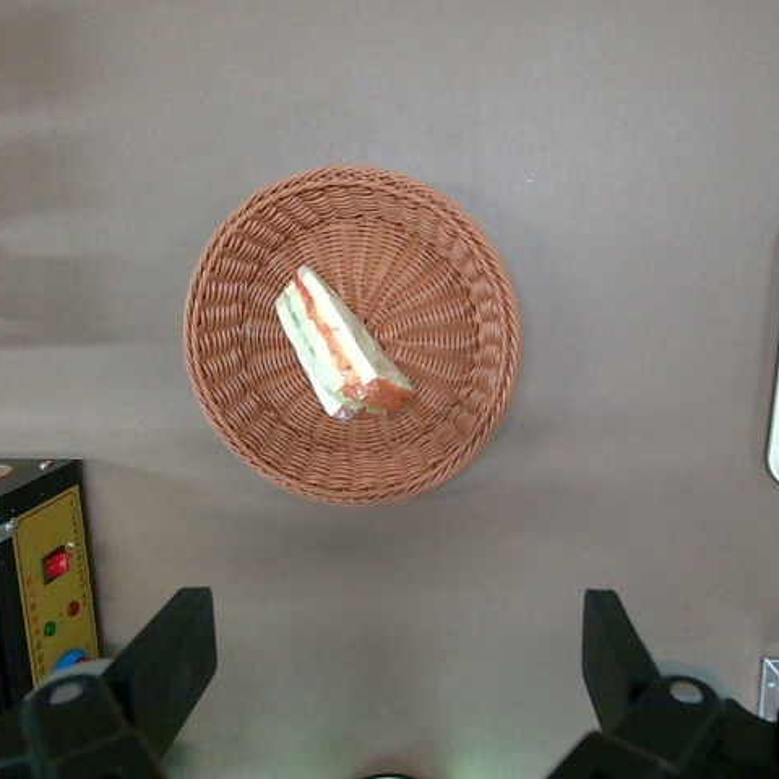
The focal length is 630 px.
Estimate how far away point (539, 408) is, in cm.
60.5
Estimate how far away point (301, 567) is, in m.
0.641
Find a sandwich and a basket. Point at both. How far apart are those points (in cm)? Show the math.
Sandwich: at (340, 344), depth: about 49.8 cm
Basket: at (463, 325), depth: about 57.9 cm
Gap in the image plane: about 10.2 cm
Depth gap = 57.9 - 49.8 = 8.1 cm
Distance = sqrt(gap in the image plane^2 + depth gap^2) = sqrt(10.2^2 + 8.1^2) = 13.0 cm
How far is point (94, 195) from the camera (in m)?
0.575
